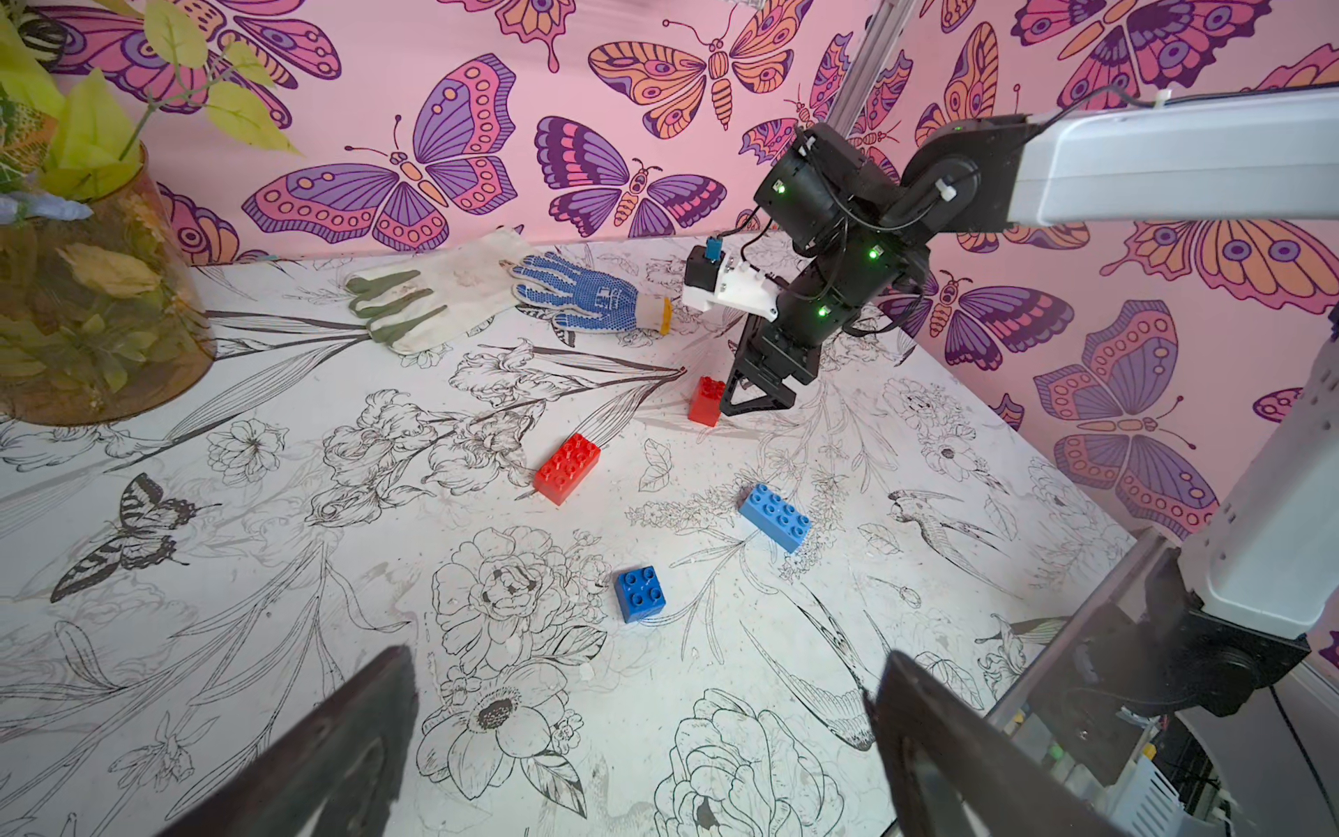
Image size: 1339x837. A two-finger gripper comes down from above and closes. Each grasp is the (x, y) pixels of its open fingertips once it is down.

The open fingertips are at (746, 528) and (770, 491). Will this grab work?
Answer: Yes

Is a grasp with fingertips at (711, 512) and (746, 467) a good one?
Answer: No

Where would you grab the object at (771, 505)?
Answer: [[769, 557], [796, 504]]

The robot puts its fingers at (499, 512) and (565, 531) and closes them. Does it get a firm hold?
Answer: No

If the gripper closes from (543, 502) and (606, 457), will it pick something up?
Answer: Yes

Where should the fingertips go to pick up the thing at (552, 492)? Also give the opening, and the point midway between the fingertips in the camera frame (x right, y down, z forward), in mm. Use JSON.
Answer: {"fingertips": [[544, 454], [591, 492]], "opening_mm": 59, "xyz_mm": [-83, 56, 449]}

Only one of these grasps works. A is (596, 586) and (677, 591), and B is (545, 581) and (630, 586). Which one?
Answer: A

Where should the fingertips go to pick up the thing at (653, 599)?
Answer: [[607, 605], [667, 589]]

